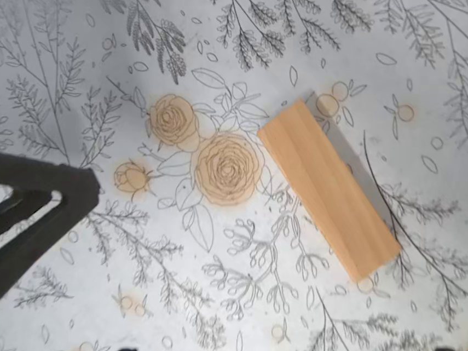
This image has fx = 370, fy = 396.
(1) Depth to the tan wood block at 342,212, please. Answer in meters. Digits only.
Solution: 0.189
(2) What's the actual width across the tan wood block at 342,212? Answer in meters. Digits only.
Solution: 0.028
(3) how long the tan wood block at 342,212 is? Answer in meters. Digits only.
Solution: 0.089
